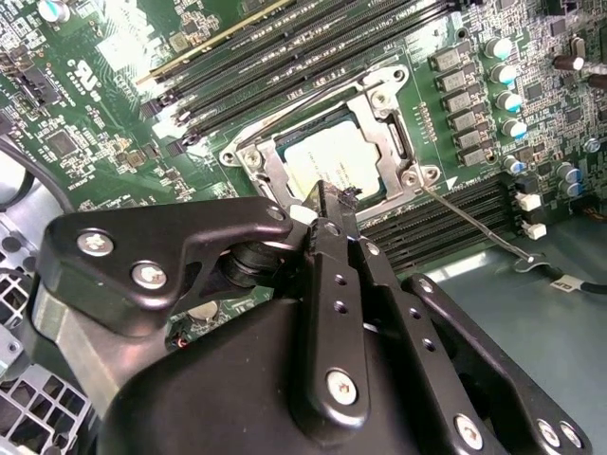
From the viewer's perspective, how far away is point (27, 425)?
206 mm

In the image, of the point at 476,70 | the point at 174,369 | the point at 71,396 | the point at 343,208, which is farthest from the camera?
the point at 71,396

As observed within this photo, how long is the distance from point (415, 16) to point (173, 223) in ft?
0.476

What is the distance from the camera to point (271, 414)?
6.1 centimetres

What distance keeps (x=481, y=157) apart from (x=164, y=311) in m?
0.177

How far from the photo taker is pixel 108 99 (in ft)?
0.598

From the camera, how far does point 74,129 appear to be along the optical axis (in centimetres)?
18.9

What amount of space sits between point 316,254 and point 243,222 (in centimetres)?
2.2

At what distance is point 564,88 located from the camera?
182mm

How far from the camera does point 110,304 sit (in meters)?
0.067

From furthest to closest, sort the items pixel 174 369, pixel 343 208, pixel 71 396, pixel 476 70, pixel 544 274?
pixel 71 396
pixel 544 274
pixel 476 70
pixel 343 208
pixel 174 369

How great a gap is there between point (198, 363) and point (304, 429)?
0.021 m

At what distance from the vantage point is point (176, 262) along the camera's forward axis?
7.8cm

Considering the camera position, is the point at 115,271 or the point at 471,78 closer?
the point at 115,271

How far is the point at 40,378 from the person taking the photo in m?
0.221

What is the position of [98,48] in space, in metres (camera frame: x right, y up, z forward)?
(-0.094, 0.082, 0.171)

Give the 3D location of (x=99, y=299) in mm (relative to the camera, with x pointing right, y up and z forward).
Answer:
(-37, -13, 67)

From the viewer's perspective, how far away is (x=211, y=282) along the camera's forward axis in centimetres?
11.0

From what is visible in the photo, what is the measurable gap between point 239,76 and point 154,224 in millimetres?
114

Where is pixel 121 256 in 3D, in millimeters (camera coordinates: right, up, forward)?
(-35, -6, 72)

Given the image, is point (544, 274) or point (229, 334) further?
point (544, 274)

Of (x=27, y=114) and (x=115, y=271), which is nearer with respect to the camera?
(x=115, y=271)
